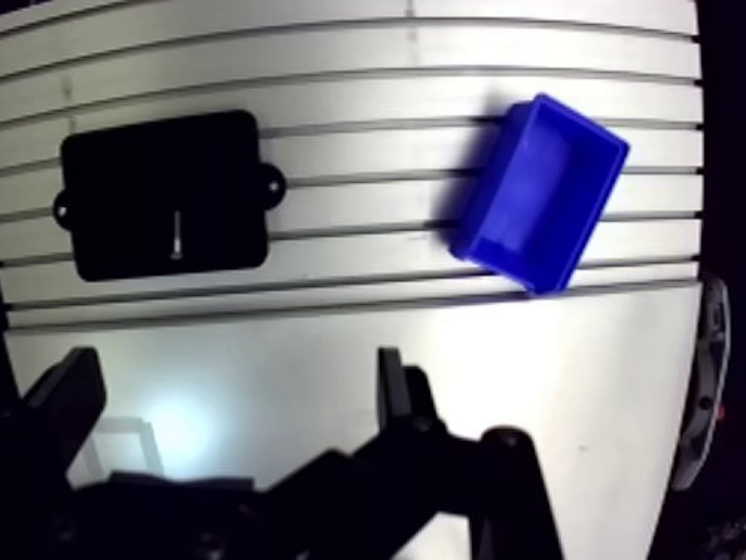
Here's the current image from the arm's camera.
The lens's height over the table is 544 mm.
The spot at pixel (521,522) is 465 mm above the table.
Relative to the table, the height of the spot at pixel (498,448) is 441 mm.
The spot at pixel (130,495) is 460 mm above the table.
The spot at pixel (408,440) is 438 mm above the table.
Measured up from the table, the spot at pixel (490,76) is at 0 mm.
